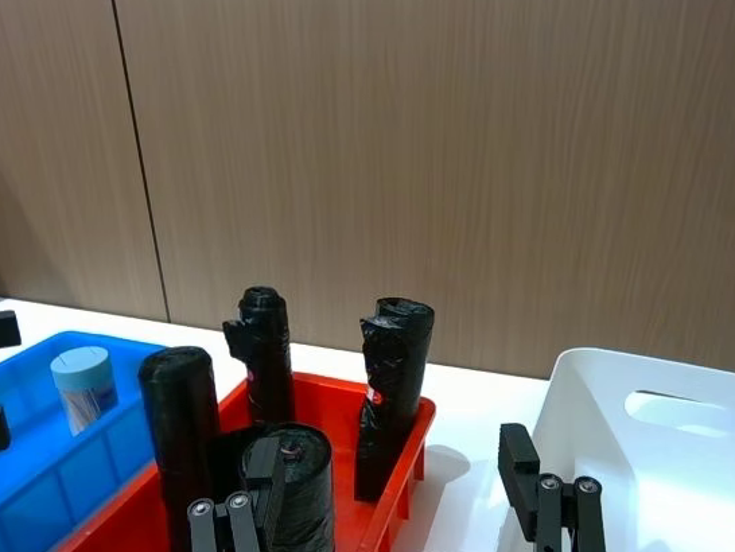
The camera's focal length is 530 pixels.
Is the point at 376,65 nearer to the camera than the blue box near 24,497, or the other way round? Reply in plain English. -> Should be the blue box near 24,497.
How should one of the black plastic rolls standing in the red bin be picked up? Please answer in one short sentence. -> Grip it gently around its sides and lift it straight up, taking care not to snag the loose plastic.
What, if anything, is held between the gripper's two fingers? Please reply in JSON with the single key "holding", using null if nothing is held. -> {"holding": null}
The point at 237,397 or the point at 190,181, farther from camera? Reply in plain English. -> The point at 190,181.
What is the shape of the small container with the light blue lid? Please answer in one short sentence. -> The container is cylindrical.
